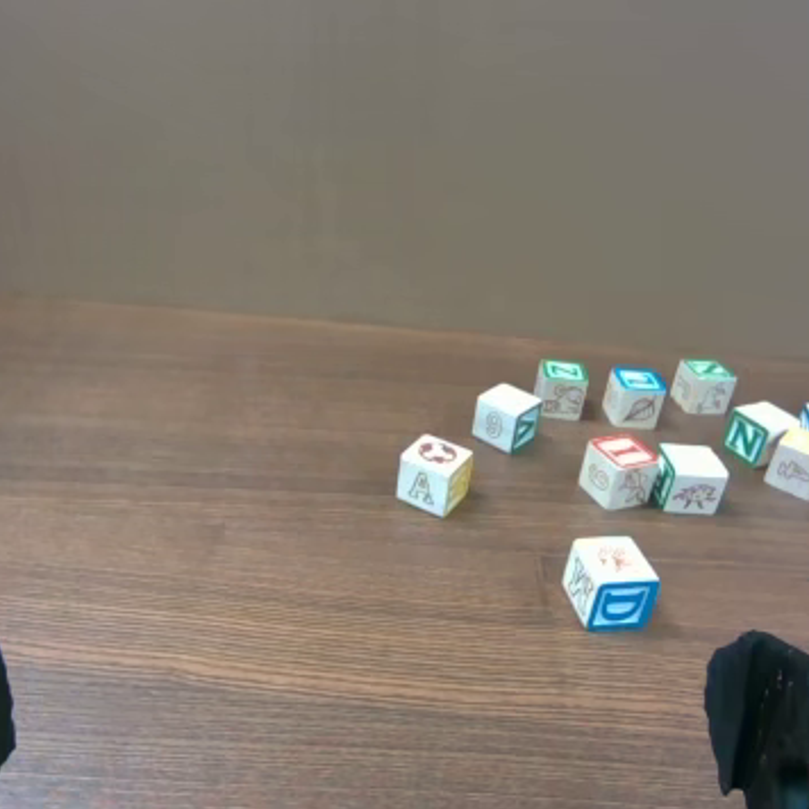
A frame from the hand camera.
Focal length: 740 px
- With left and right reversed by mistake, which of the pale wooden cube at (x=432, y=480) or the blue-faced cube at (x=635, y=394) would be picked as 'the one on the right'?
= the pale wooden cube
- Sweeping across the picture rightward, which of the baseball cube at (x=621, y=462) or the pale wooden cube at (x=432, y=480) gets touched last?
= the baseball cube
